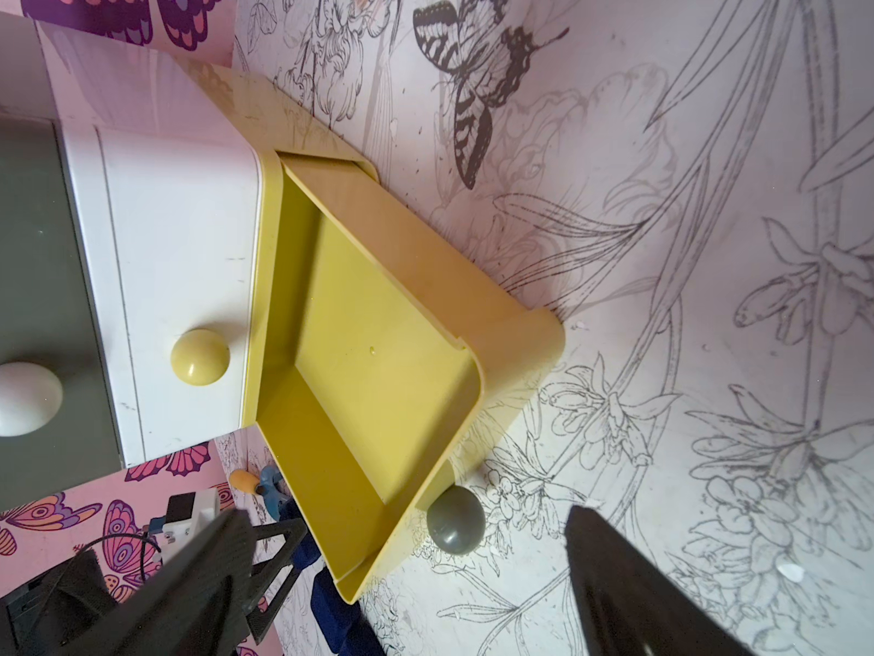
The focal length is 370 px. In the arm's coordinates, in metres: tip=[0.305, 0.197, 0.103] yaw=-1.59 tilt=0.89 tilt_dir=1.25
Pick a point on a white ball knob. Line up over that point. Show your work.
White ball knob: at (13, 399)
Spot straight below the gripper: (583, 415)
Gap right in the image ≈ -0.144 m
Gap up in the image ≈ 0.007 m
Image right, in the arm's axes = (cos(yaw), sin(yaw)) = (cos(-1.59), sin(-1.59)) = (-0.019, -1.000)
Image up, in the arm's axes = (-sin(yaw), cos(yaw)) = (1.000, -0.019)
Move = gap right × image right + gap up × image up = -0.144 × (-0.019, -1.000) + 0.007 × (1.000, -0.019) = (0.010, 0.144) m
Goal = tip + move = (0.305, 0.197) + (0.010, 0.144) = (0.315, 0.341) m
Length of the move = √(0.010² + 0.144²) = 0.144 m
Lined up before the move (within 0.02 m)? 0.144 ≥ 0.02, so no
